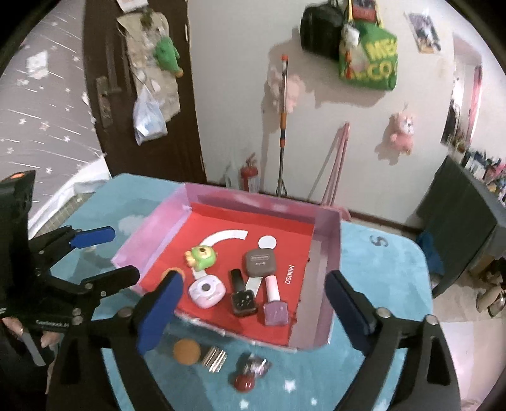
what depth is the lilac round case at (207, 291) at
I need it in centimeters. The depth is 25.5 centimeters.
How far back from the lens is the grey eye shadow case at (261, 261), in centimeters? Depth: 30.0 centimeters.
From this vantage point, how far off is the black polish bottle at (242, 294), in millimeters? Close to 258 millimeters.
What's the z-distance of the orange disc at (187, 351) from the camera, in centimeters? Around 19.9 centimeters.
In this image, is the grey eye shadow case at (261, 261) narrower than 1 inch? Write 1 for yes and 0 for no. 0
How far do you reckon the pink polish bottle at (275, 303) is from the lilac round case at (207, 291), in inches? Roughly 3.8 inches.
